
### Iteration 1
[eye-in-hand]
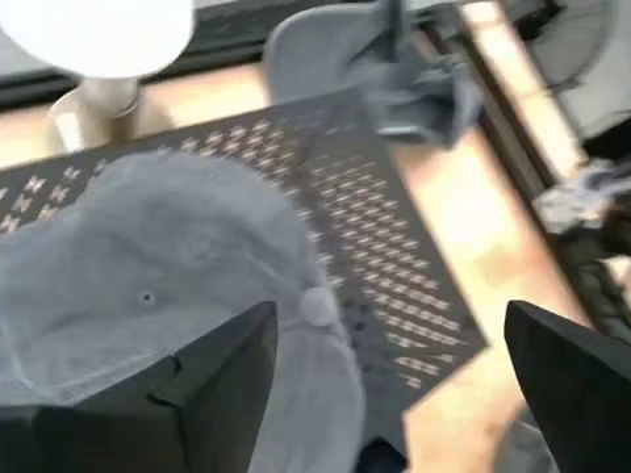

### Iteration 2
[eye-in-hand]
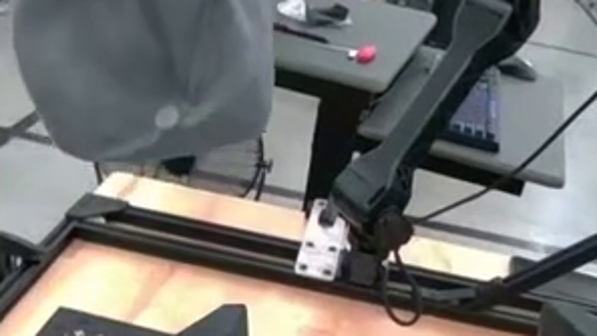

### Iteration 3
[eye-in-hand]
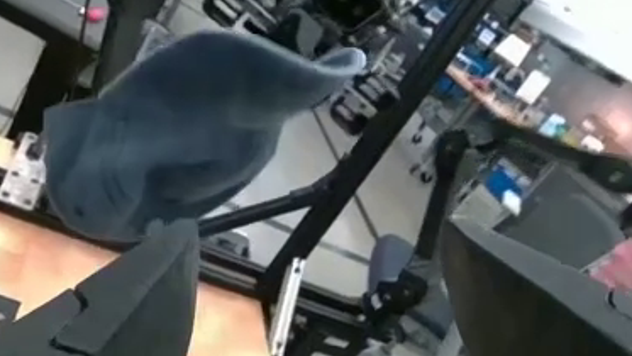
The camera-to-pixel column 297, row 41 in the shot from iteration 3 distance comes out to 42.1 centimetres.
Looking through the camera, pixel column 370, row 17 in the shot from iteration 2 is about 143.9 centimetres away.
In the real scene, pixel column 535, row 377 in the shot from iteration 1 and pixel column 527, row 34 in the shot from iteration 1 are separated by 193.7 centimetres, point to point.
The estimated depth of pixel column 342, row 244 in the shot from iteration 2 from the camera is 85.4 centimetres.
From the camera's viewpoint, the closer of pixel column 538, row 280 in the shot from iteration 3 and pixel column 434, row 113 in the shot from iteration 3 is pixel column 538, row 280 in the shot from iteration 3.
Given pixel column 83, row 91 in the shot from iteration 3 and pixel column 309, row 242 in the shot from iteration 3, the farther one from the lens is pixel column 83, row 91 in the shot from iteration 3.
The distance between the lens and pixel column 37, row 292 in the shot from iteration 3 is 66.9 centimetres.
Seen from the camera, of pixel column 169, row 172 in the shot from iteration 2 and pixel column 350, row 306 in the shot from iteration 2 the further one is pixel column 169, row 172 in the shot from iteration 2.
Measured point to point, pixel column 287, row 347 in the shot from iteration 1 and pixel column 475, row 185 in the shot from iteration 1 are 41.5 centimetres apart.
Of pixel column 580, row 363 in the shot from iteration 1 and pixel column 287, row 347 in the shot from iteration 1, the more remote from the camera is pixel column 287, row 347 in the shot from iteration 1.
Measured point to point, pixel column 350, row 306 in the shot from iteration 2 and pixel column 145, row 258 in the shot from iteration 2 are 25.9 centimetres apart.
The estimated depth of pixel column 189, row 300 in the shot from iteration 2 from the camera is 74.9 centimetres.
